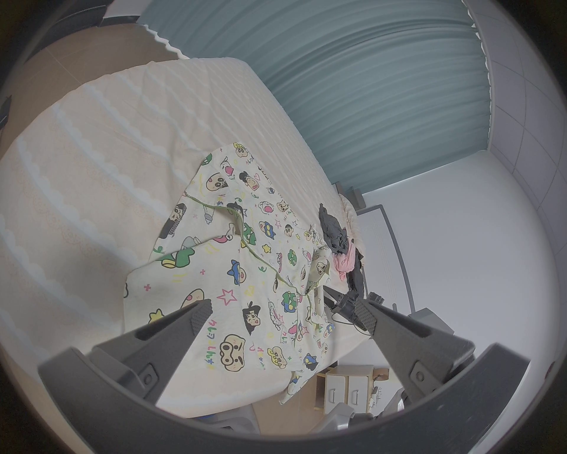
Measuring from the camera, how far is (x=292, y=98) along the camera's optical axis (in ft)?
3.688

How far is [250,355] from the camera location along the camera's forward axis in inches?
7.61

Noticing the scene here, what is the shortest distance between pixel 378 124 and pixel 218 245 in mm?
1812

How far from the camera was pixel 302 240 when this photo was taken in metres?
0.515

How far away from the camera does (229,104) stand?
40.0 cm

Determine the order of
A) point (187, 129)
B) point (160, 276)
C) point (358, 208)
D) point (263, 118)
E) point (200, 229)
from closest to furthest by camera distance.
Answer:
point (160, 276)
point (200, 229)
point (187, 129)
point (263, 118)
point (358, 208)

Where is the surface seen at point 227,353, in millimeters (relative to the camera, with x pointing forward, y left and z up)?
(155, 70, -162)

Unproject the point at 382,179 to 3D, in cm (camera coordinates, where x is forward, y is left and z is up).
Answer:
(178.4, -134.8, 63.8)

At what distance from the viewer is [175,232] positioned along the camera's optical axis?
18.3cm

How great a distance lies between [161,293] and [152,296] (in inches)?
0.47

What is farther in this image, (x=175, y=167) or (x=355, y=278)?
(x=355, y=278)

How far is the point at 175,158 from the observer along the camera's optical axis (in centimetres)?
21.3

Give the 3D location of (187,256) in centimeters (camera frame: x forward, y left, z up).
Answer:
(18.5, 12.9, -4.0)

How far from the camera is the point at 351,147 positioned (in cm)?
148.2

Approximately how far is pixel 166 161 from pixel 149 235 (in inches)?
4.89

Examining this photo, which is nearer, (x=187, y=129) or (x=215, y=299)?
(x=215, y=299)

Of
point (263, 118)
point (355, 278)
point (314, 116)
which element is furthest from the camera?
point (314, 116)

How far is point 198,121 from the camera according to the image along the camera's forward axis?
0.275m

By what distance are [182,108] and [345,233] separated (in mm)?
867

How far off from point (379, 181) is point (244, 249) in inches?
85.50

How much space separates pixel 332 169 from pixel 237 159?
5.456 feet

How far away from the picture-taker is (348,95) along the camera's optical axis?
1043 millimetres

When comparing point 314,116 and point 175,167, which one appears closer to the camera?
point 175,167
